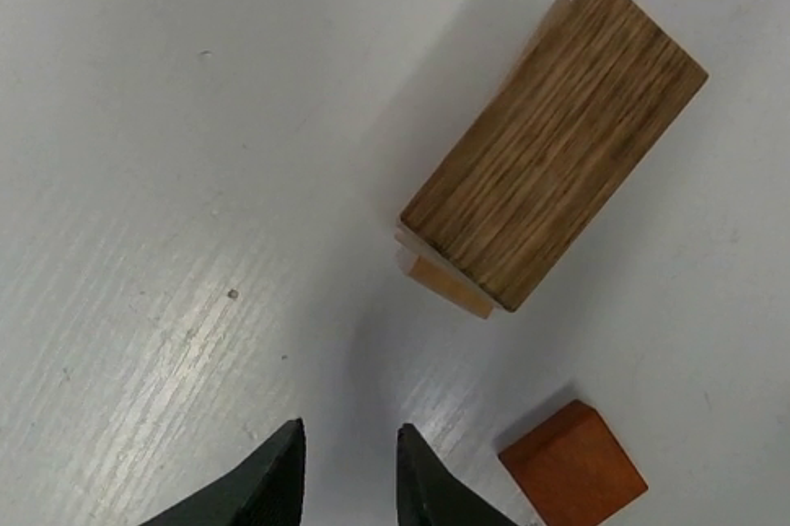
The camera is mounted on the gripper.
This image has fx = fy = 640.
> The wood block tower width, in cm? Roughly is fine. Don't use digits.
three centimetres
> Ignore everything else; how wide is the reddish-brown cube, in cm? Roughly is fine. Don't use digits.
three centimetres
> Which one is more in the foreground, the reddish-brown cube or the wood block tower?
the wood block tower
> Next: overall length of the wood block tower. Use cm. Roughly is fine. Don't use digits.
eight centimetres
